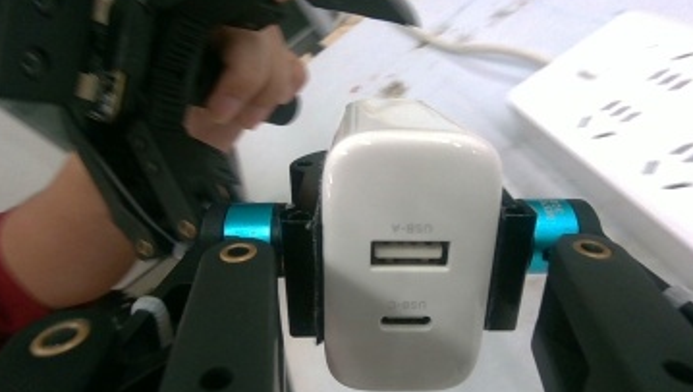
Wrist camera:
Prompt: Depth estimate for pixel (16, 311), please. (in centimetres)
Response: 32.3 centimetres

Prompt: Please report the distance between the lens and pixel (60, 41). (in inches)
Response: 5.6 inches

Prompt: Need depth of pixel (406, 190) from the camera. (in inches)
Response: 3.1 inches

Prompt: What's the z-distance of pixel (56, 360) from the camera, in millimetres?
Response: 54 millimetres

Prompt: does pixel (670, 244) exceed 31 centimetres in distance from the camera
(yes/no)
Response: no

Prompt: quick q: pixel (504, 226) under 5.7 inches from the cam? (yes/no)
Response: yes

